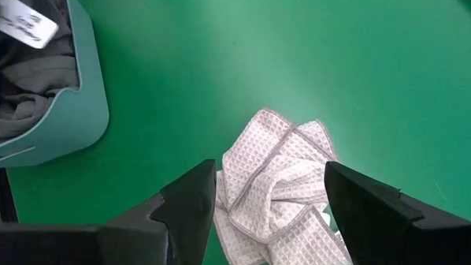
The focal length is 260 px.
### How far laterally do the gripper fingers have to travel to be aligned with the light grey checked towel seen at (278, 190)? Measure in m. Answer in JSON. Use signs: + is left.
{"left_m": -0.024}

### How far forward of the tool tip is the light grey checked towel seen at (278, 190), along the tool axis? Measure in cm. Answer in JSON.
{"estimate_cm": 15.2}

